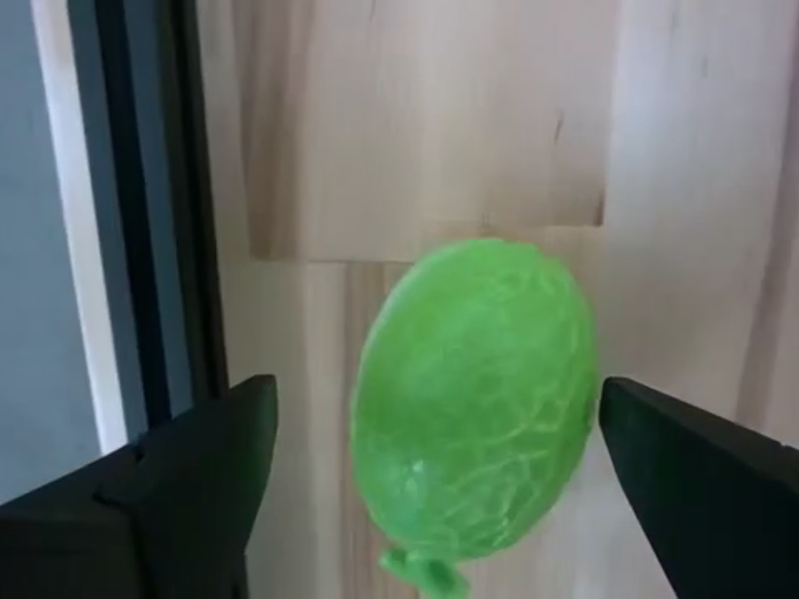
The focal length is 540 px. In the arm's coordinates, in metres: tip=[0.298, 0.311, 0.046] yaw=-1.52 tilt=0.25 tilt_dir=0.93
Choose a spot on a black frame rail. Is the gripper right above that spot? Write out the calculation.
Black frame rail: at (152, 218)
Going straight down, the gripper lands at: (442, 397)
Error right in the picture ≈ -0.067 m
Error up in the picture ≈ 0.035 m
Picture right, in the arm's axes = (cos(yaw), sin(yaw)) = (cos(-1.52), sin(-1.52)) = (0.051, -0.999)
Picture up, in the arm's axes = (-sin(yaw), cos(yaw)) = (0.999, 0.051)
Move = error right × picture right + error up × picture up = -0.067 × (0.051, -0.999) + 0.035 × (0.999, 0.051) = (0.032, 0.069) m
Target = tip + move = (0.298, 0.311) + (0.032, 0.069) = (0.330, 0.380) m
Distance to move = √(0.032² + 0.069²) = 0.076 m
Lined up (within 0.02 m)? 0.076 ≥ 0.02, so no
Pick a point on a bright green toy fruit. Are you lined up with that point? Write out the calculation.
Bright green toy fruit: at (475, 400)
Going straight down, the gripper lands at: (442, 397)
Error right in the picture ≈ 0.006 m
Error up in the picture ≈ 0.003 m
Picture right, in the arm's axes = (cos(yaw), sin(yaw)) = (cos(-1.52), sin(-1.52)) = (0.051, -0.999)
Picture up, in the arm's axes = (-sin(yaw), cos(yaw)) = (0.999, 0.051)
Move = error right × picture right + error up × picture up = 0.006 × (0.051, -0.999) + 0.003 × (0.999, 0.051) = (0.003, -0.006) m
Target = tip + move = (0.298, 0.311) + (0.003, -0.006) = (0.301, 0.305) m
Distance to move = √(0.003² + (-0.006)²) = 0.007 m
Lined up (within 0.02 m)? 0.007 < 0.02, so yes
